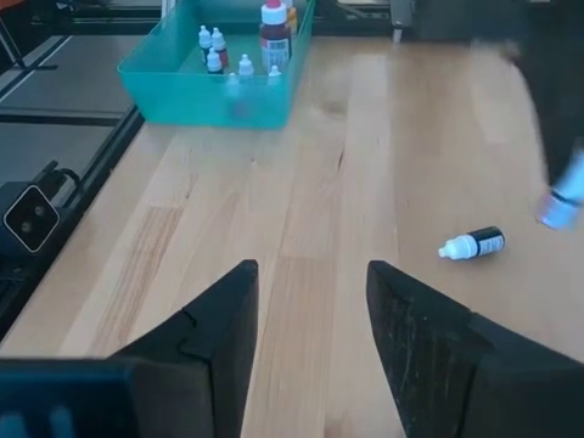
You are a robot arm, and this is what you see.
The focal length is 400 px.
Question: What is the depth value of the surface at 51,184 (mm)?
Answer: It's roughly 340 mm from the lens.

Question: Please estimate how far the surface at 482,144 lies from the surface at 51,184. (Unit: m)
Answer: approx 0.413 m

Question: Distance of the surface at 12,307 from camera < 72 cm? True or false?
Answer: true

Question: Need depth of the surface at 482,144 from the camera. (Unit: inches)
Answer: That's 16.0 in.

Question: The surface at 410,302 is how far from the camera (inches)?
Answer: 3.2 in, roughly.

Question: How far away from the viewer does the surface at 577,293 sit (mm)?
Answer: Roughly 288 mm.

